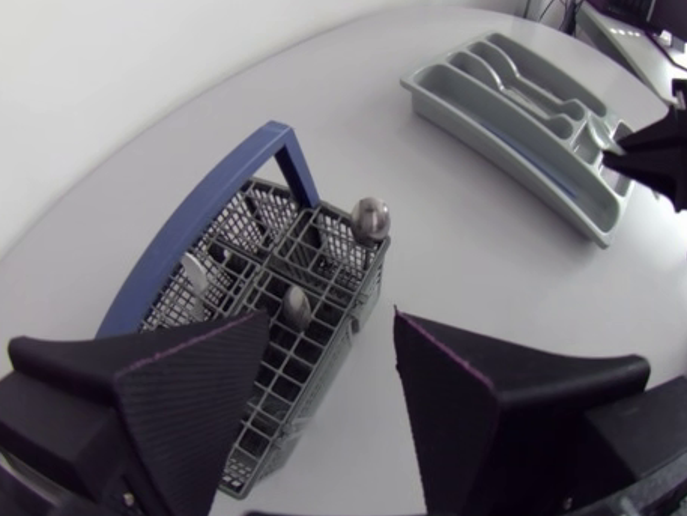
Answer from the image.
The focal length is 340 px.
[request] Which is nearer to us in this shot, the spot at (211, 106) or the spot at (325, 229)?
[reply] The spot at (325, 229)
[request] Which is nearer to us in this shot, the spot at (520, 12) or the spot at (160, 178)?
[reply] The spot at (160, 178)
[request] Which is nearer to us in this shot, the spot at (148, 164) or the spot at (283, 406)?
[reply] The spot at (283, 406)
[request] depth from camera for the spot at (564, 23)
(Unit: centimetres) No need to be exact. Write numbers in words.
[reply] Ninety-two centimetres
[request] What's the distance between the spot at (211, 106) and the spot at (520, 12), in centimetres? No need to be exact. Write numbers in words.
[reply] Eighty-one centimetres
